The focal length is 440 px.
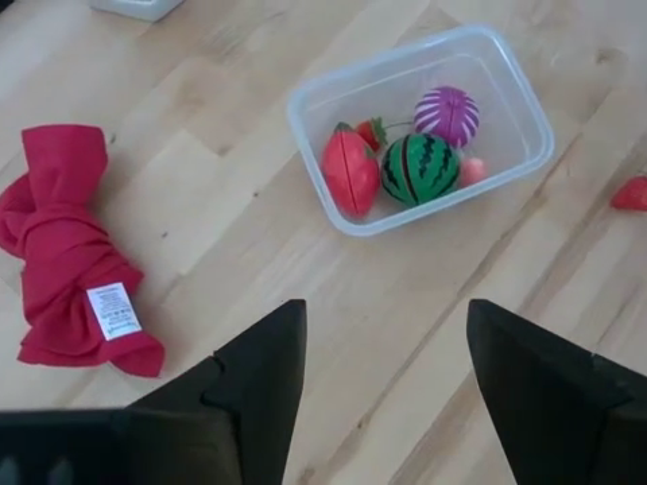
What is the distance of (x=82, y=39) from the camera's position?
0.42 meters

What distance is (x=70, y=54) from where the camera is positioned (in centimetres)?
41.6

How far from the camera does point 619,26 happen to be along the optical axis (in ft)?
1.35

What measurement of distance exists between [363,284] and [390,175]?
95mm

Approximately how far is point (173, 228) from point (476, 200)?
266mm

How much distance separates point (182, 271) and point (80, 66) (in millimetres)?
217

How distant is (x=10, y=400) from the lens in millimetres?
359

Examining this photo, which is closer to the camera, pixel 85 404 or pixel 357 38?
pixel 85 404

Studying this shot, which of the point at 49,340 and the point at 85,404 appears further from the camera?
the point at 85,404

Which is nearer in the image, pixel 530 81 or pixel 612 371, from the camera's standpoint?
pixel 612 371

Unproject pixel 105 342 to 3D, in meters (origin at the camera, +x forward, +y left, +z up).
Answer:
(0.315, 0.153, -0.071)

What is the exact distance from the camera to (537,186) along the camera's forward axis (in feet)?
1.25

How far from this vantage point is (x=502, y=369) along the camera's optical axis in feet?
0.28

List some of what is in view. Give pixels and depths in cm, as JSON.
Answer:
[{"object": "tub", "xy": [419, 124], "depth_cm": 36.4}]

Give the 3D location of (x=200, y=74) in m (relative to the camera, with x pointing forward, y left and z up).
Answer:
(0.410, 0.113, 0.155)

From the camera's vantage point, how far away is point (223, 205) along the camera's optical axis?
0.39 metres

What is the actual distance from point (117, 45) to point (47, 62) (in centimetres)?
6.4

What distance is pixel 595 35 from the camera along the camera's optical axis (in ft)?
1.35
